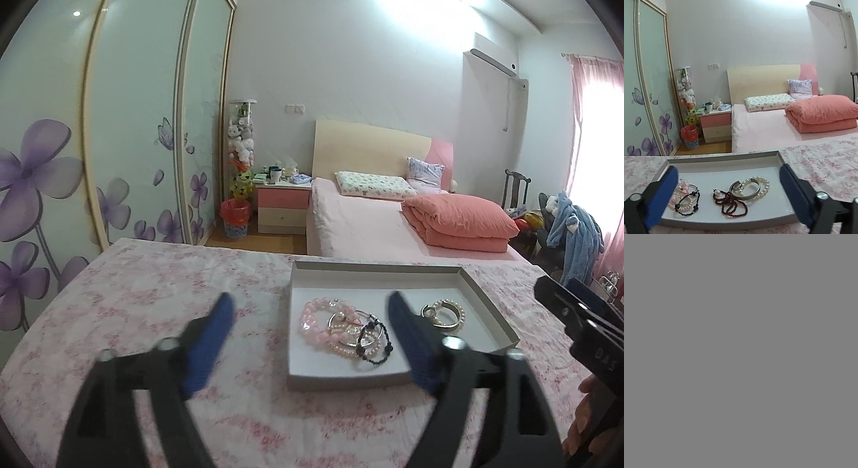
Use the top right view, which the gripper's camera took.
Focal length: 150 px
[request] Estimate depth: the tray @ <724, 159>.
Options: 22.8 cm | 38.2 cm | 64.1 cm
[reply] 38.2 cm
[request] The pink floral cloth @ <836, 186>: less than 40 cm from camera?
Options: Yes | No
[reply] Yes
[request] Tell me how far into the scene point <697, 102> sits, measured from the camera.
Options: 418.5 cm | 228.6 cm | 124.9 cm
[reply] 228.6 cm
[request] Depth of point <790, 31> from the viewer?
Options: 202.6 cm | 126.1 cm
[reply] 202.6 cm
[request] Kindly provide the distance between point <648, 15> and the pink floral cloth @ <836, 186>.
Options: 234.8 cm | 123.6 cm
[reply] 234.8 cm
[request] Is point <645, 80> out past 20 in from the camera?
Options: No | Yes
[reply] Yes
